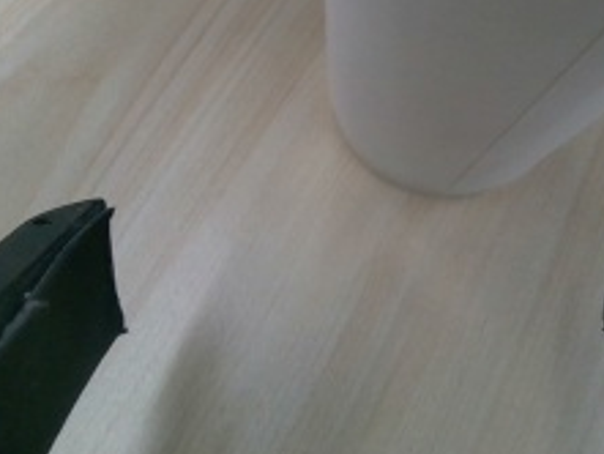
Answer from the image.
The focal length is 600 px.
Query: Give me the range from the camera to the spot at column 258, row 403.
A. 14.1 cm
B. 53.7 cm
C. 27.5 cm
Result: A
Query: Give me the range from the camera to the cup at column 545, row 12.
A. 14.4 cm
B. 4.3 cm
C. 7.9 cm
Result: C
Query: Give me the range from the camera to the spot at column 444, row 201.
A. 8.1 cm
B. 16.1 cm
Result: B
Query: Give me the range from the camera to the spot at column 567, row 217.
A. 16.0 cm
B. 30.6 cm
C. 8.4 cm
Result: A
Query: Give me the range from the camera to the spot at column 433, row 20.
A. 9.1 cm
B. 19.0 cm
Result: A
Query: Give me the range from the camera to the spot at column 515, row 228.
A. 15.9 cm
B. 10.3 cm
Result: A
